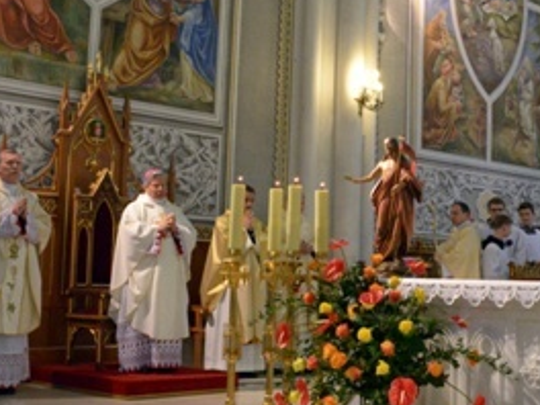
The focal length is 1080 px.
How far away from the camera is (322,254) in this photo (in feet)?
20.5

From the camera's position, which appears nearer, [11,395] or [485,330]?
[485,330]

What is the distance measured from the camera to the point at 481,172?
44.4 ft

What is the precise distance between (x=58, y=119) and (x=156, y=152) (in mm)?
1094

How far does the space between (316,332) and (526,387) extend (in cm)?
118

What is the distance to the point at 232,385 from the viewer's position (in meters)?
6.44

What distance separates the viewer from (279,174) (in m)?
11.6

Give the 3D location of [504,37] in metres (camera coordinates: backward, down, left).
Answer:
(-13.96, -2.17, -3.08)

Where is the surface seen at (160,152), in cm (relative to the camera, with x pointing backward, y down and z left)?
(-1051, -49, 103)

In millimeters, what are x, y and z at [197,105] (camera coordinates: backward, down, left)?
(-10842, -968, 714)

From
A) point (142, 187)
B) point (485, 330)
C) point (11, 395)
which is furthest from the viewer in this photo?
point (142, 187)

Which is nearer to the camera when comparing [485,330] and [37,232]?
[485,330]

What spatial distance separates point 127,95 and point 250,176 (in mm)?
1726

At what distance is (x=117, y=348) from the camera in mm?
9814

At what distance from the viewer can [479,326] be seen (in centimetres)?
611

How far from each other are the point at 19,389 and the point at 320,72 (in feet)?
15.3

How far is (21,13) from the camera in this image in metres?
9.52

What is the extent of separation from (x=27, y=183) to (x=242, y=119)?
2548 mm

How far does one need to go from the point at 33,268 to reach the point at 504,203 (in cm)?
674

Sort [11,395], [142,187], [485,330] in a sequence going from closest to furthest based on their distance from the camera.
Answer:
[485,330], [11,395], [142,187]

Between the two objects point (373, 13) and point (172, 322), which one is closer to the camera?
point (172, 322)

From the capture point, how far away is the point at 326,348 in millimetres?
5637

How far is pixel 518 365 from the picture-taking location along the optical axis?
5882mm
